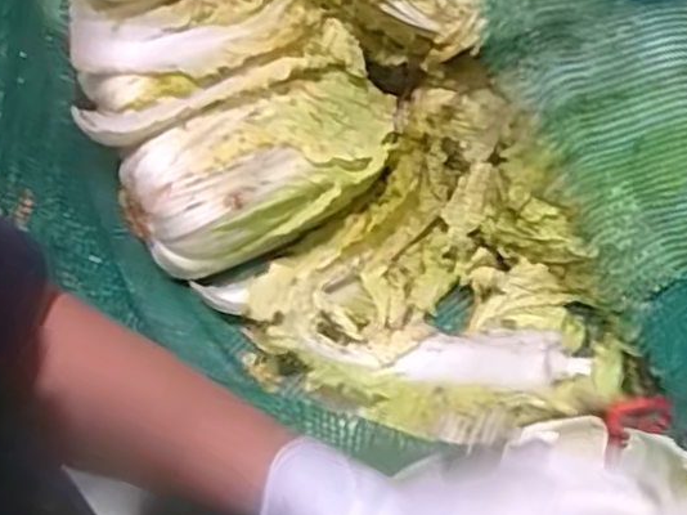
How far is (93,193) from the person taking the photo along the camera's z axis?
2.161 ft

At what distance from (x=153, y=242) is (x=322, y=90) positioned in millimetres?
172

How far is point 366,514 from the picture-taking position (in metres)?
0.376

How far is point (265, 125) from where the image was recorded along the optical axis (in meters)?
0.642

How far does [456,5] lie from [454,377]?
262mm

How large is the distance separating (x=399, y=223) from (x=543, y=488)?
349mm

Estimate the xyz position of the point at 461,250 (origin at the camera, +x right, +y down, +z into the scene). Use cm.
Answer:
(9.6, -0.6, 69.5)

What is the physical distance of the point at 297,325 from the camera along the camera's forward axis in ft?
1.994

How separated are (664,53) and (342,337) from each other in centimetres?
32.4

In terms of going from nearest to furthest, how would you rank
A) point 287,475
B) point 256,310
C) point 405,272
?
1. point 287,475
2. point 256,310
3. point 405,272

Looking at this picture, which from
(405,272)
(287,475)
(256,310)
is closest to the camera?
(287,475)

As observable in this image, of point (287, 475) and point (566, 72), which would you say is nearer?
point (287, 475)

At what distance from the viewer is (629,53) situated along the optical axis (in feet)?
2.140

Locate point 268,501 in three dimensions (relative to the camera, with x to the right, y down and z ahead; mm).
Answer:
(-35, 112, 387)

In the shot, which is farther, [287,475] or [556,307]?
[556,307]

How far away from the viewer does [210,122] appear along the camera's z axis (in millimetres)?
634

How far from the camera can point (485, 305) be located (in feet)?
2.108

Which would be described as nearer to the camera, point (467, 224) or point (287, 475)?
point (287, 475)

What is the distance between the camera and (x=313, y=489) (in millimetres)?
386

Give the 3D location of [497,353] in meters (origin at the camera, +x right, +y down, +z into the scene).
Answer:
(0.113, 0.070, 0.622)

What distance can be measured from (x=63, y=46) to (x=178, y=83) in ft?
0.293

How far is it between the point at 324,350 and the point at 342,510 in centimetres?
22.8

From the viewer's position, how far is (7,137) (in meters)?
0.632
